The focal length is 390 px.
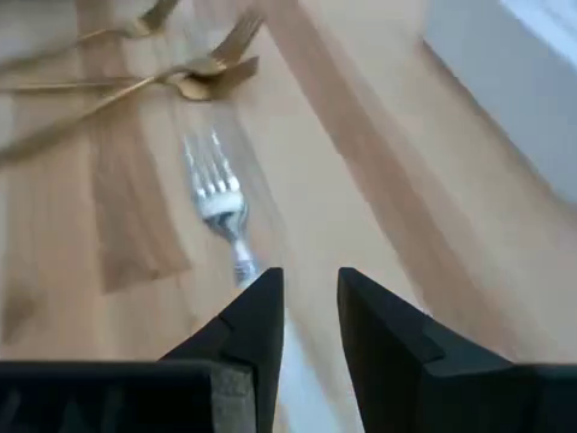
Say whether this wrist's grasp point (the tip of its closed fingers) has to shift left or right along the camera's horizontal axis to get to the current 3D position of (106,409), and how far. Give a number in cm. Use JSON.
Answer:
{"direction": "left", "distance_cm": 2.3}

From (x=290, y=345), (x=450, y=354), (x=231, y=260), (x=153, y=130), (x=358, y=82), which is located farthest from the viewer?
(x=358, y=82)

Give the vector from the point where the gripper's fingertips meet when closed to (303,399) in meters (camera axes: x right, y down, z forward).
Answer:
(-0.001, 0.049, 0.034)

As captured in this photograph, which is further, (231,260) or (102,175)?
(102,175)

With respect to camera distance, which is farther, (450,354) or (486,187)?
(486,187)

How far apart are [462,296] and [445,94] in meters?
0.132

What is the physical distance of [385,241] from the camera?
7.16 inches

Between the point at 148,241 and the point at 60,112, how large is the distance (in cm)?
11.5

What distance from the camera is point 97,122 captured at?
0.225 meters

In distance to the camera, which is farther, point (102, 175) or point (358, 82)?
point (358, 82)

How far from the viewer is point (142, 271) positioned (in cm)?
17.2

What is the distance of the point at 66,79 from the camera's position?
248 millimetres

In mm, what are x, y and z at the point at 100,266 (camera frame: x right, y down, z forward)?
(-85, 23, 173)

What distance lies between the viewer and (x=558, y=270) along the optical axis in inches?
6.87

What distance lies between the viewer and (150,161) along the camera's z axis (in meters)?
0.208

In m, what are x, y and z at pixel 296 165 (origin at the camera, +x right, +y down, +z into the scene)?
(0.004, -0.027, 0.207)

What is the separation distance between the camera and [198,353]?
60 millimetres

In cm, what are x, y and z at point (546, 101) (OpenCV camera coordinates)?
(12.8, -5.7, 19.7)

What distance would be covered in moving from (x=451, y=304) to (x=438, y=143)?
0.306 ft

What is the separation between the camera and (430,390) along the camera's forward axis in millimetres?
58

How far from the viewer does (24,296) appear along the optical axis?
165 millimetres

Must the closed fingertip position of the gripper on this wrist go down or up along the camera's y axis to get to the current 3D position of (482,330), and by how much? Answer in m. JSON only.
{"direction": "down", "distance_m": 0.027}

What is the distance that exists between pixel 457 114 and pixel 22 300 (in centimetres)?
24.3

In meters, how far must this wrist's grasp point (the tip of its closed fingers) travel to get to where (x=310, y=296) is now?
0.059

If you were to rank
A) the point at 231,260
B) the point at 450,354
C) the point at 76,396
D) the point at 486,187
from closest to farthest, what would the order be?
the point at 76,396 < the point at 450,354 < the point at 231,260 < the point at 486,187

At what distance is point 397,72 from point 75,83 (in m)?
0.207

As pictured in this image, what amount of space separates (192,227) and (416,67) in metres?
0.177
